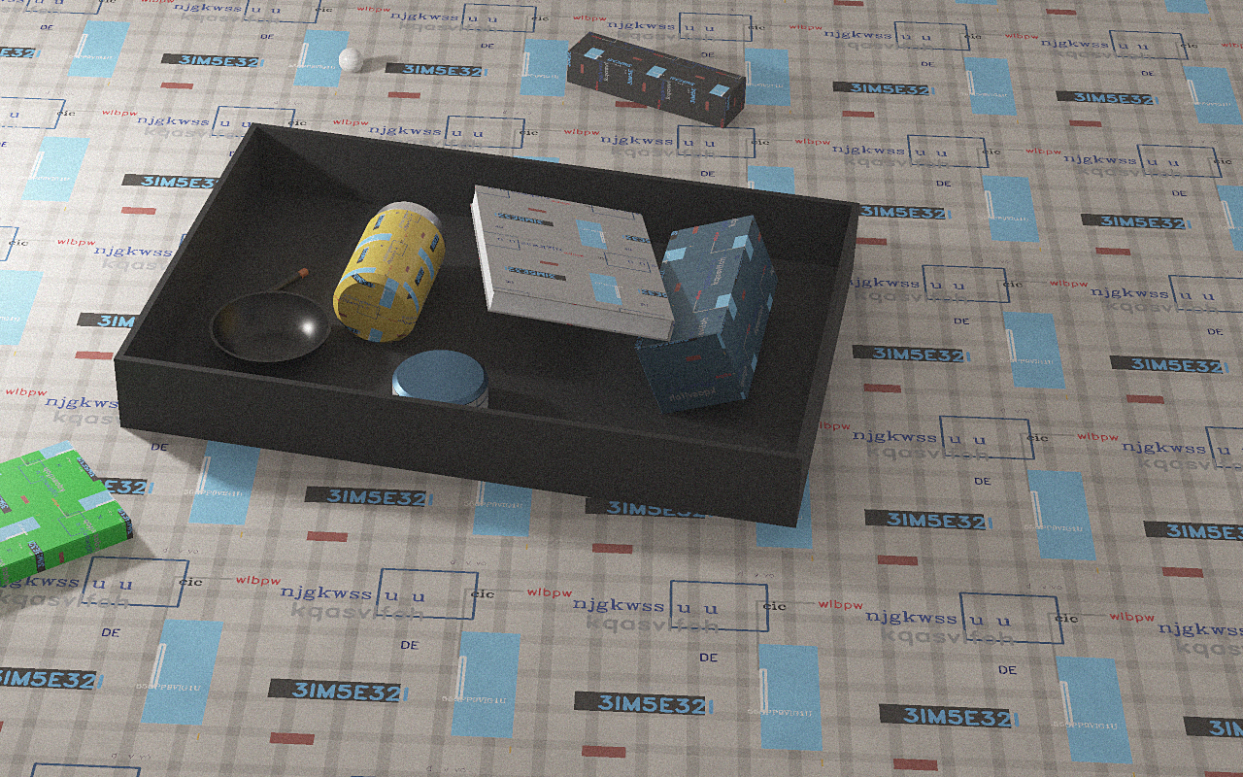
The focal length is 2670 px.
Find the depth of the box seen at (711, 316). Report lengths in m.
Answer: 2.34 m
How far back from the lens is the spot at (251, 330), in m?
Answer: 2.45 m
Is the camera more than 1.6 m away from the book seen at (569, 263)? Yes or no?
Answer: yes
Checking: how far is the ball seen at (351, 59) from the box seen at (711, 316), in m?
Answer: 0.67 m
Say which is more distant from the camera: the spot at (169, 308) or the ball seen at (351, 59).
Answer: the ball seen at (351, 59)
For this image, determine the depth of the spot at (690, 171). Report lengths in m.
Answer: 2.71 m
Estimate, in the real 3D scene, the distance from the spot at (780, 215) to the book seen at (569, 263). Report lengths in m.
Answer: 0.27 m
Where along the depth axis is the spot at (780, 215), counting from the camera, in m?
Answer: 2.55 m
